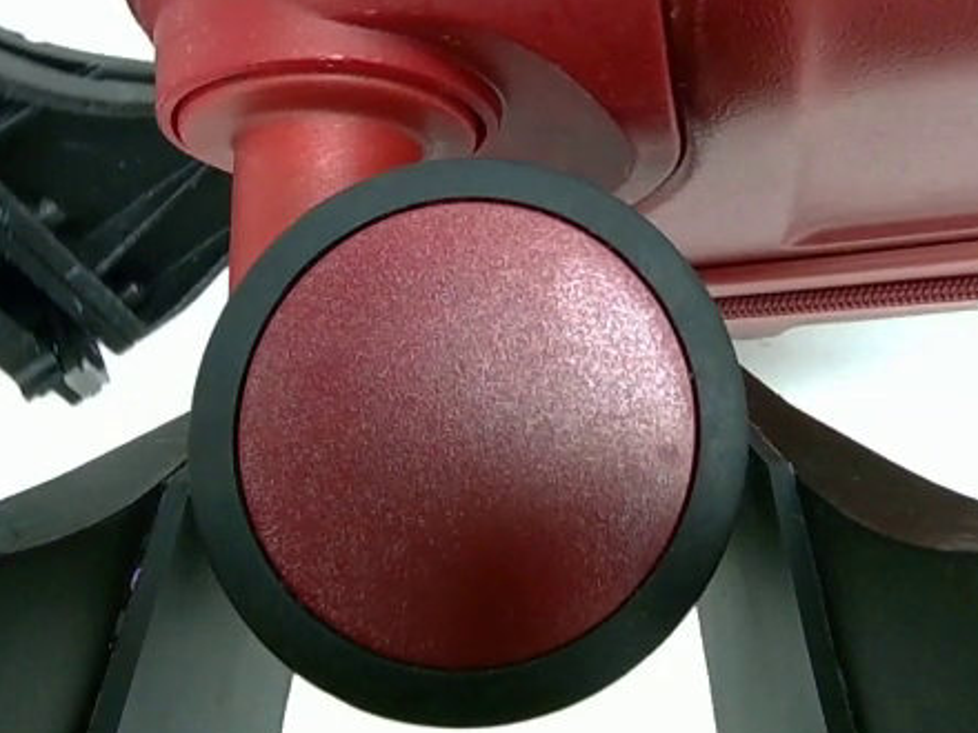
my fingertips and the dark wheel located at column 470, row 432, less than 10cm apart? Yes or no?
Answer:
yes
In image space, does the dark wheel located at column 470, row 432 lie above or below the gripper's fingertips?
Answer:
below
